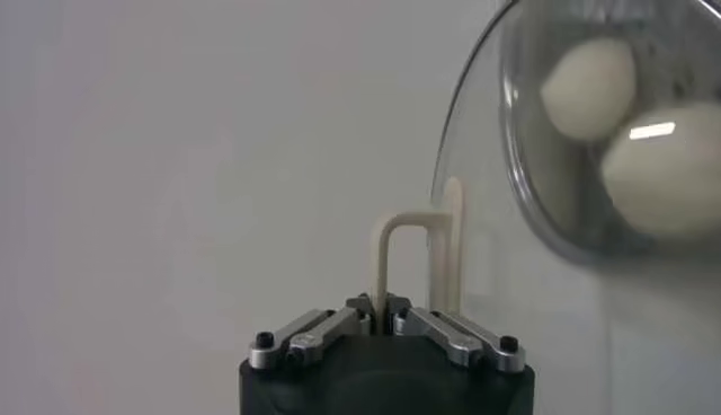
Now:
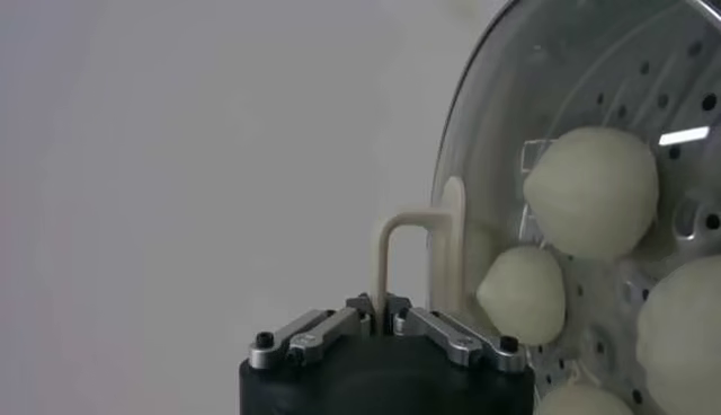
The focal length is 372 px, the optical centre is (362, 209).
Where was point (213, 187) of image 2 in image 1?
[272, 84]
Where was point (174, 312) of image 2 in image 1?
[240, 205]
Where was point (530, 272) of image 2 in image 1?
[600, 62]
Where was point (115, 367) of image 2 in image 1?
[189, 257]
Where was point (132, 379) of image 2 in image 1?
[204, 269]
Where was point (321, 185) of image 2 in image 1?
[374, 77]
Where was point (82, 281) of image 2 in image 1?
[158, 176]
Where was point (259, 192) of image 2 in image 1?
[316, 86]
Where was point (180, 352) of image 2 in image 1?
[247, 243]
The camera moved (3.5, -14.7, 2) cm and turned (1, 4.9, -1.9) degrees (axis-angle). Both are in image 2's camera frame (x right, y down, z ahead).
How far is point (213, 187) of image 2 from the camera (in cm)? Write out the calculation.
Match in image 1: (272, 84)
Lens distortion: small
Without the rotation = (272, 84) rotated by (-1, -4.9, 1.9) degrees = (242, 85)
Parallax in y = 85 − 187 = -102 px
Pixels from centre = 85 − 209 = -124 px
Depth = (focal length × move down − pixels from centre × move ahead) / parallax = (372 × (-14.7) − (-124) × 2) / (-102) = (-5468.4 − (-248)) / (-102) = -5220.4 / (-102) = 51.2 cm
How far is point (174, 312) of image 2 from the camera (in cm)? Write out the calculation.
Match in image 1: (240, 205)
Lens distortion: small
Without the rotation = (240, 205) rotated by (-1, -4.9, 1.9) degrees = (204, 207)
Parallax in y = 207 − 312 = -105 px
Pixels from centre = 207 − 209 = -2 px
Depth = (focal length × move down − pixels from centre × move ahead) / parallax = (372 × (-14.7) − (-2) × 2) / (-105) = (-5468.4 − (-4)) / (-105) = -5464.4 / (-105) = 52.0 cm
